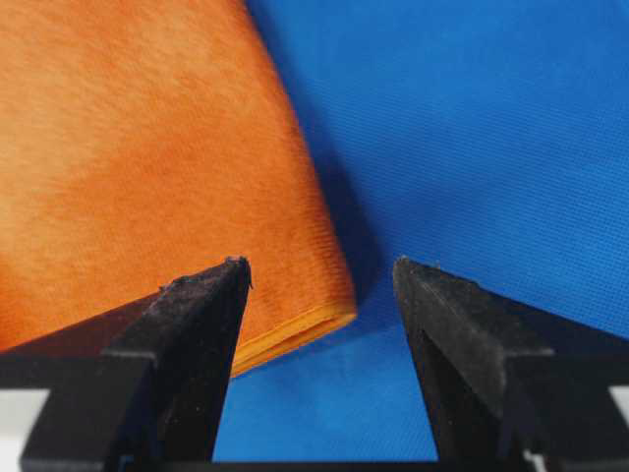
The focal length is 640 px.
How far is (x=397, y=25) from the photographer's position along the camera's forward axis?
0.245 m

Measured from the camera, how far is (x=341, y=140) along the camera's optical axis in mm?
240

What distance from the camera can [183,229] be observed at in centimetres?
23.3

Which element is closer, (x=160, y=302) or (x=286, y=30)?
(x=160, y=302)

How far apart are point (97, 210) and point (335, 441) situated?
0.121 metres

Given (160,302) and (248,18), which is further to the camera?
(248,18)

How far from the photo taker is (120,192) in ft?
0.784

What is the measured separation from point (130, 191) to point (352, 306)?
3.76 inches

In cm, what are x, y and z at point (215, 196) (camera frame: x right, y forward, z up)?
(-3.5, 23.3, 1.8)

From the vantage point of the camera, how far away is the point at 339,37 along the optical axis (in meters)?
0.248

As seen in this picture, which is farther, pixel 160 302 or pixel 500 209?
pixel 500 209

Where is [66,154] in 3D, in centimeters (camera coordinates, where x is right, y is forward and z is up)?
(-9.4, 24.5, 3.5)

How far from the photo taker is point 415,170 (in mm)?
234

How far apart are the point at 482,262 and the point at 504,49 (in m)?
0.081

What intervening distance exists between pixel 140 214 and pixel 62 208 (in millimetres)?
31

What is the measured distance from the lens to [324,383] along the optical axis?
0.226m

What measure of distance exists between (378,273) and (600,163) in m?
0.087

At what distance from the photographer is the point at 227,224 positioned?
0.229 m

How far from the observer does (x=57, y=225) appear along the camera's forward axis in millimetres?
240

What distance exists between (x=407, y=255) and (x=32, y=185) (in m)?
0.144

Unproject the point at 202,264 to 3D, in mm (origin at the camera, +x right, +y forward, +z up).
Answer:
(-39, 229, -7)
